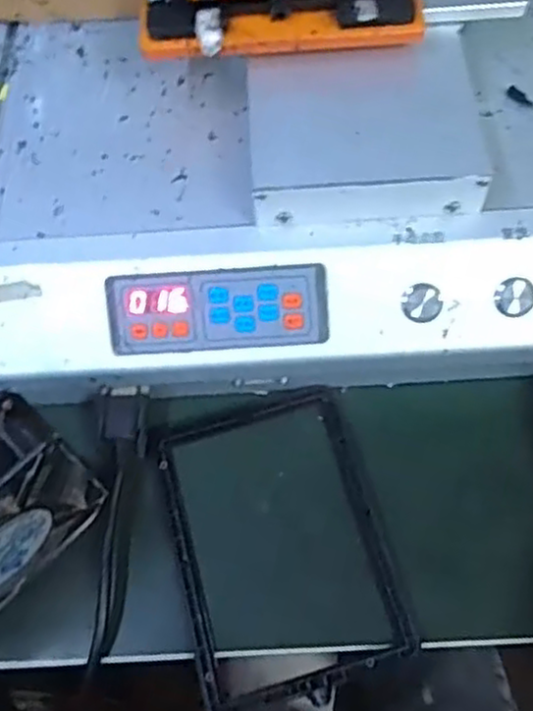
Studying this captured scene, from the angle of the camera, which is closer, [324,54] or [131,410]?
[324,54]

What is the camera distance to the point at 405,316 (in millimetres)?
386

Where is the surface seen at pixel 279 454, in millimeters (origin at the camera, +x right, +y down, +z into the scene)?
(8, 62, 461)

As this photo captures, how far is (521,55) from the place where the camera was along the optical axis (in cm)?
42.8

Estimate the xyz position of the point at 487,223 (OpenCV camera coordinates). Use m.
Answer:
(0.117, -0.070, 0.378)

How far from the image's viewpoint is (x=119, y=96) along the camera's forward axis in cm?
42.9

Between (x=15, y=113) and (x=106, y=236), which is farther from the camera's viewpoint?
(x=15, y=113)

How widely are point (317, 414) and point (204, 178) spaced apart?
0.536ft

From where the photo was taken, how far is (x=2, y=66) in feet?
1.460

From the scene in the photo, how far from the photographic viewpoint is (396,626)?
15.94 inches

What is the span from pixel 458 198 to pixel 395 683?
0.411 m

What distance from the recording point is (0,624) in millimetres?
424

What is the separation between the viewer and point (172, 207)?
1.300ft

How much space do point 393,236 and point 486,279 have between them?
0.181 feet

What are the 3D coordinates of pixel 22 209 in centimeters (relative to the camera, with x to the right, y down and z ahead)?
(-13.6, -8.1, 39.8)

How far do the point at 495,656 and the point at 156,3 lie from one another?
0.564 metres

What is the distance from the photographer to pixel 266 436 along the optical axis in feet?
1.523

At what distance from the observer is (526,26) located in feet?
1.433

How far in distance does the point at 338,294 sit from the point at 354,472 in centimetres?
12.2

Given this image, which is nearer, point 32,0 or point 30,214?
point 30,214

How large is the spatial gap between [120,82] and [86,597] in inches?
12.17
